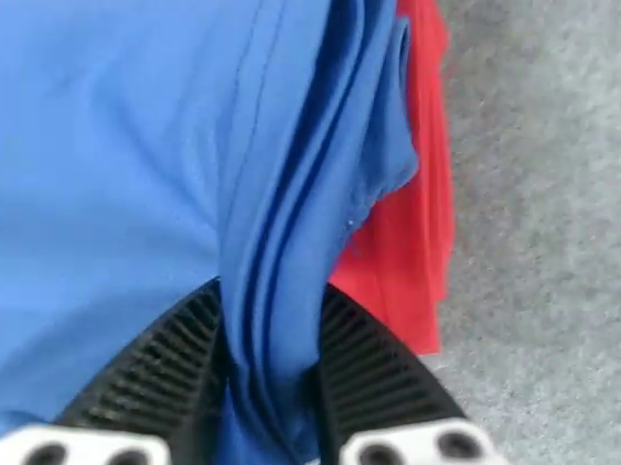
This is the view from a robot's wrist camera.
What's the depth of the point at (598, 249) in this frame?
21.6 centimetres

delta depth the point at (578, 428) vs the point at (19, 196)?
7.1 centimetres

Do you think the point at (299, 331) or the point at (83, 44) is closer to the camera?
The point at (299, 331)

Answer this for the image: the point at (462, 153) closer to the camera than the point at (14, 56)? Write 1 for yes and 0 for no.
0

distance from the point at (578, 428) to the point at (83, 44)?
25.8 centimetres

